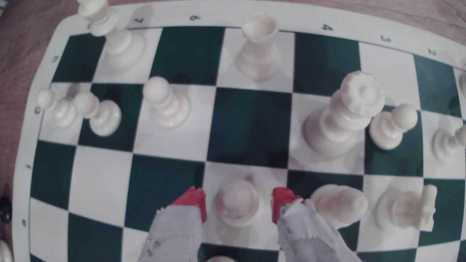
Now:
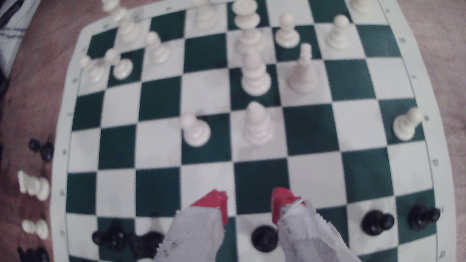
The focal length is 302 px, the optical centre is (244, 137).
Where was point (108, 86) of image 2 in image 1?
[83, 142]
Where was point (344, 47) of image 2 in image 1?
[450, 159]
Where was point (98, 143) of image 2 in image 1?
[69, 234]
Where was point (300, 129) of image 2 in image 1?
out of view
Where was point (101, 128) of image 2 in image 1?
[72, 214]
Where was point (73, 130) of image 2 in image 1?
[34, 196]
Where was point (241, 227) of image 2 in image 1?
out of view
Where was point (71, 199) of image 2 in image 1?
out of view
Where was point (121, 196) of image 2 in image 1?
out of view
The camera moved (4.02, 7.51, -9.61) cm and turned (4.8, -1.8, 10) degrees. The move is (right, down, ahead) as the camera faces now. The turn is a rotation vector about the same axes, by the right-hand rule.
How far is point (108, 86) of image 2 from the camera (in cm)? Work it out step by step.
Match in image 1: (83, 142)
Lens distortion: too large to triangulate
Depth ~ 23.9 cm
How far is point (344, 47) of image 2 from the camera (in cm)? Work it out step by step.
Match in image 1: (450, 159)
Lens distortion: too large to triangulate
Depth ~ 22.0 cm
